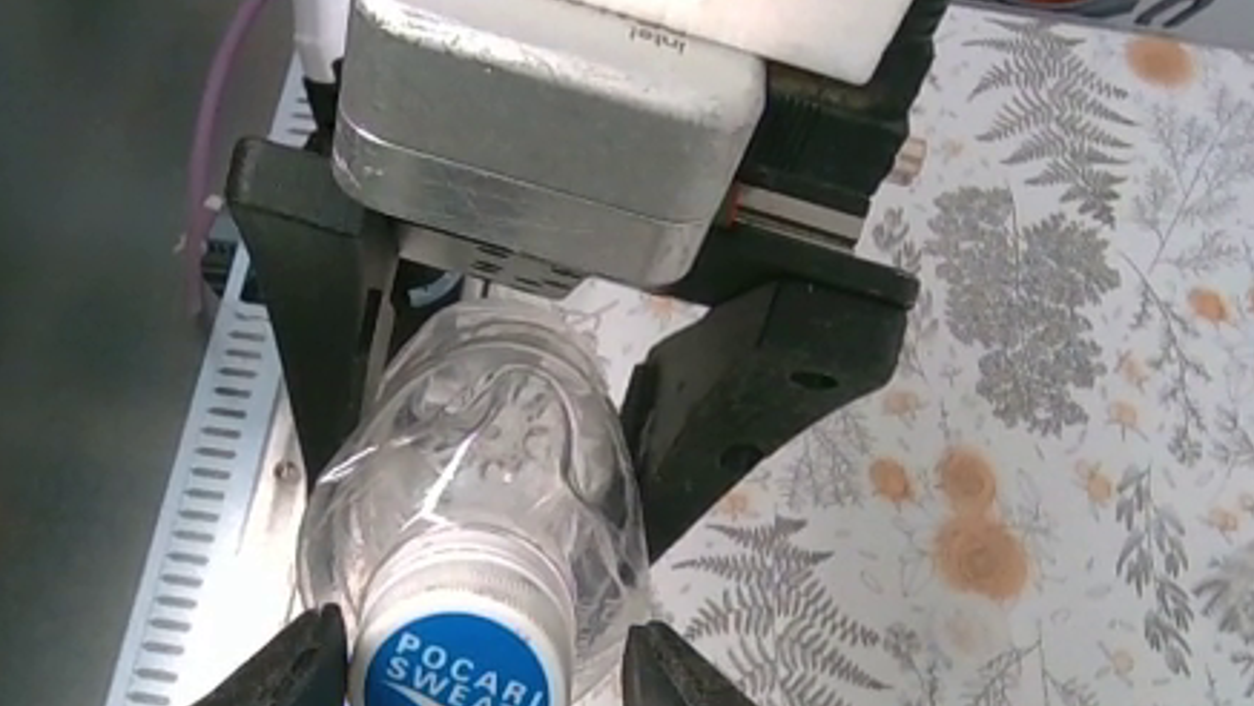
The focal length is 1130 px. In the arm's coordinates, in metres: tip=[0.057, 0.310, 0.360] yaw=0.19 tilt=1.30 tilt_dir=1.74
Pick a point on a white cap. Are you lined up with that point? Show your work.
White cap: pixel (463, 667)
Where the gripper would land, going straight down: (483, 642)
Error right in the image: about -0.002 m
Error up in the image: about -0.005 m
Image right, in the arm's axes = (cos(yaw), sin(yaw)) = (cos(0.19), sin(0.19)) = (0.982, 0.189)
Image up, in the arm's axes = (-sin(yaw), cos(yaw)) = (-0.189, 0.982)
Move = error right * image right + error up * image up = -0.002 * (0.982, 0.189) + (-0.005) * (-0.189, 0.982) = (-0.001, -0.005) m
New position = tip + move = (0.057, 0.310) + (-0.001, -0.005) = (0.056, 0.305) m
Distance to move = sqrt((-0.001)^2 + (-0.005)^2) = 0.005 m
Lined up (within 0.02 m)? 0.005 < 0.02, so yes
